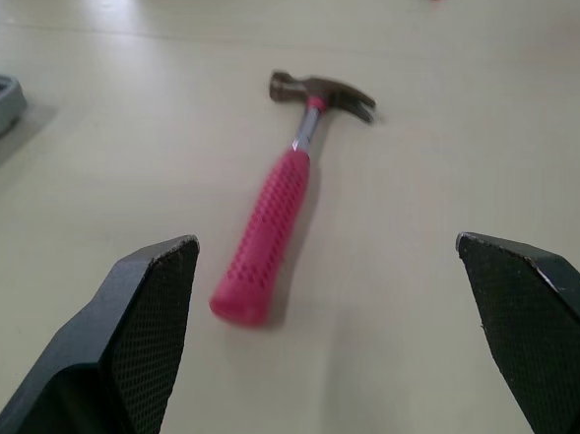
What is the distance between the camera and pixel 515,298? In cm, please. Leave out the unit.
7.6

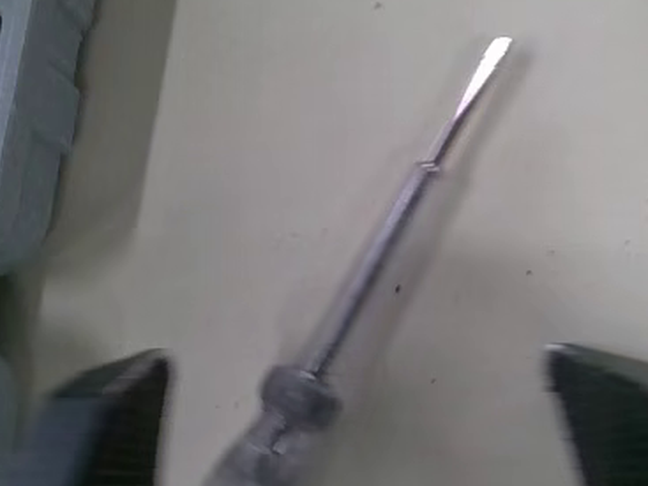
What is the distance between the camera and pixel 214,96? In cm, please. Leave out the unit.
14.4

